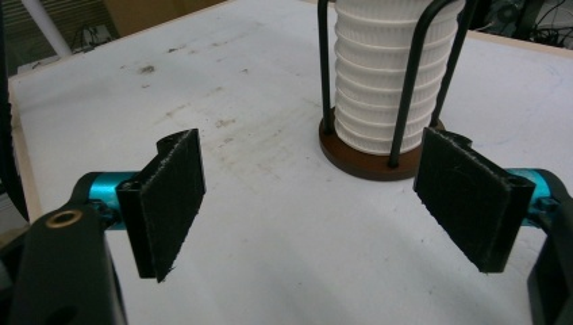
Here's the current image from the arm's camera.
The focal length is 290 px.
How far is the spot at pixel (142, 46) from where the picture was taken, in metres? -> ~0.508 m
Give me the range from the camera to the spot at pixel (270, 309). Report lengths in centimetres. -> ~17.0 cm
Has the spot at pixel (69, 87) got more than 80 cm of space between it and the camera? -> no
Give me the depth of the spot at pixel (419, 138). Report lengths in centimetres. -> ~22.8 cm
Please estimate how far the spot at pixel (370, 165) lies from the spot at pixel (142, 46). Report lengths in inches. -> ~18.5 in
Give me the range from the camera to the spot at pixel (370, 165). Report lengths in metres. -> ~0.226 m
